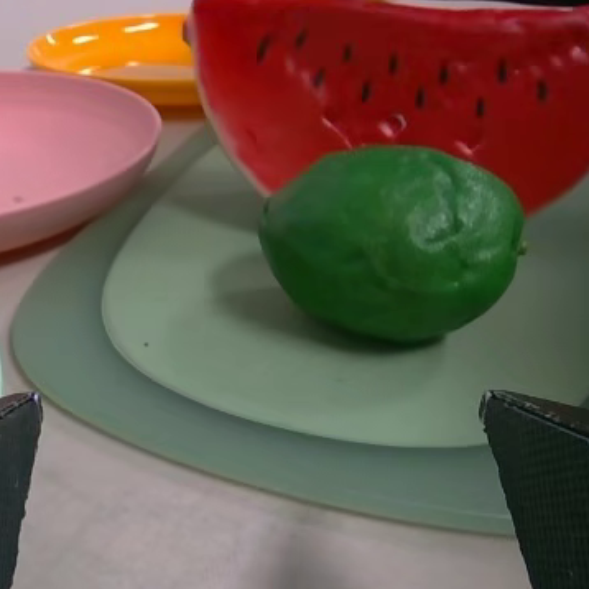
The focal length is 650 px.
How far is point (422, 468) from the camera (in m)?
0.15
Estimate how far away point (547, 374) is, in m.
0.17
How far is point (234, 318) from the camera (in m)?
0.20
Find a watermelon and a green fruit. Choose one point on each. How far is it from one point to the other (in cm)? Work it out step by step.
Watermelon: at (435, 84), depth ≈ 21.3 cm
Green fruit: at (392, 239), depth ≈ 15.9 cm
Offset in the image plane ≈ 6.9 cm
Depth offset = 21.3 - 15.9 = 5.4 cm
Distance = √(offset in the image plane² + depth offset²) = √(6.9² + 5.4²) = 8.8 cm
